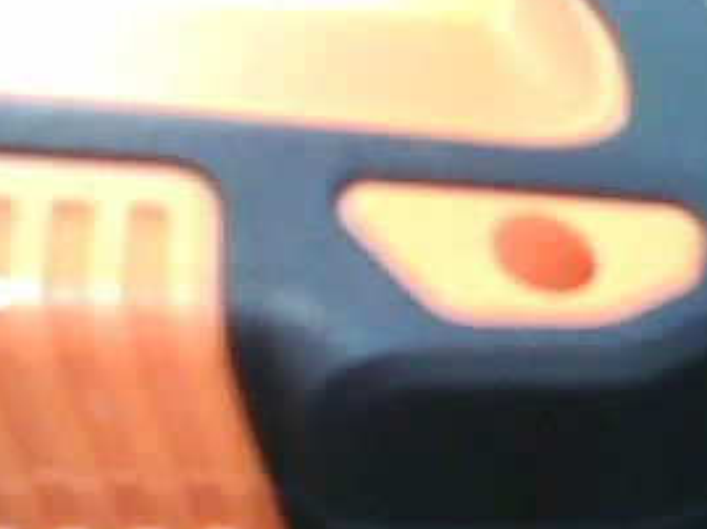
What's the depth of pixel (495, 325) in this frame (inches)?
2.6 inches
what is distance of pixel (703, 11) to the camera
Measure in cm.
9.1 centimetres
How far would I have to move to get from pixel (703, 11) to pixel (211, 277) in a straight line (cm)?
4.4 centimetres
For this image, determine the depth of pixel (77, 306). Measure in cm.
6.8 centimetres
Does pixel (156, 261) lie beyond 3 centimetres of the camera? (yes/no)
yes
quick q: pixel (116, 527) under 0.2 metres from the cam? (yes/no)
yes
